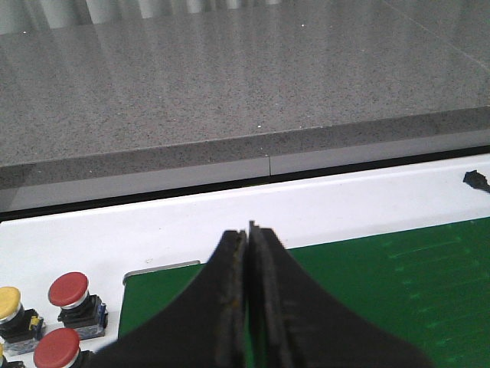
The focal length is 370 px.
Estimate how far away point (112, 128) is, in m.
0.564
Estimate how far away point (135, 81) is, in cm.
68.9
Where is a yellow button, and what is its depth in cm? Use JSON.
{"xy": [9, 294], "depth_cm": 36.9}
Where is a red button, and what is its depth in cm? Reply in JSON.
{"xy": [57, 350], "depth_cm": 32.1}
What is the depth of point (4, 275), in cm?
48.2
